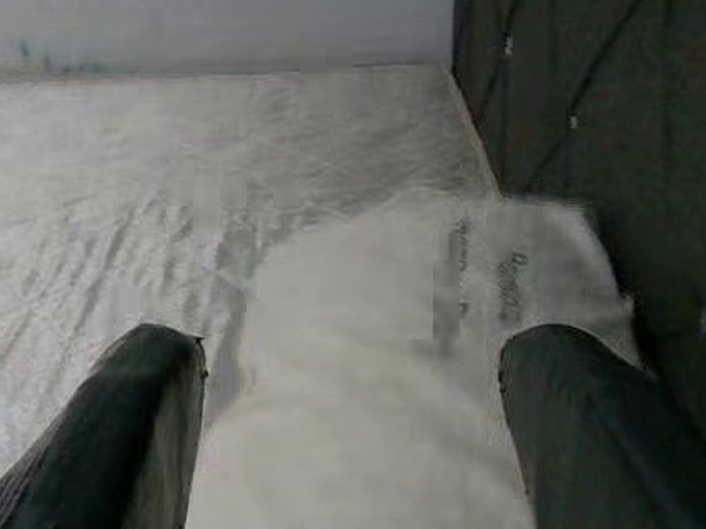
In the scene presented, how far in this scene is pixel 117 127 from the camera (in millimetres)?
1139

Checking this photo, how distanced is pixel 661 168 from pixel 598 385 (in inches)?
17.19

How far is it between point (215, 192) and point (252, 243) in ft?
0.482

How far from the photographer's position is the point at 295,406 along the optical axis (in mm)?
401

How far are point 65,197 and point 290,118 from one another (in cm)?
38.7

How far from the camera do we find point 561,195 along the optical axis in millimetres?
670

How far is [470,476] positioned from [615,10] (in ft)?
1.277

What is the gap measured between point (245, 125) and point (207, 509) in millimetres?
852

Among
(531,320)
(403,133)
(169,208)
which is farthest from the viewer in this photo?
(403,133)

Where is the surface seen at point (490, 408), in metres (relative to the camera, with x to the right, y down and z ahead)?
(0.076, 0.081, 0.380)

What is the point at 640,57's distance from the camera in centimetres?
50.7

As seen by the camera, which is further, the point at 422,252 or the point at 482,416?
the point at 422,252

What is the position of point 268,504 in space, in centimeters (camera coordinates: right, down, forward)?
(-4.5, 12.9, 35.5)

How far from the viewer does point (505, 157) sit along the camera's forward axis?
88.1cm

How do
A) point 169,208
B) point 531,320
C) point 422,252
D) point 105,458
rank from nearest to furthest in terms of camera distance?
1. point 105,458
2. point 531,320
3. point 422,252
4. point 169,208

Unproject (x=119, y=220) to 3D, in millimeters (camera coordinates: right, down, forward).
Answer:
(-311, -58, 891)

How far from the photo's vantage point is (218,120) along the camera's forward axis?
1142 millimetres

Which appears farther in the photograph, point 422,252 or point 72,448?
point 422,252

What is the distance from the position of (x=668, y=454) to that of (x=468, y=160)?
94.9cm

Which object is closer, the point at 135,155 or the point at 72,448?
the point at 72,448

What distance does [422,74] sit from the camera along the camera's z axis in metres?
1.259

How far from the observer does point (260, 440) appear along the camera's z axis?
1.262 feet

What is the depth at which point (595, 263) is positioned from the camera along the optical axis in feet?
1.735
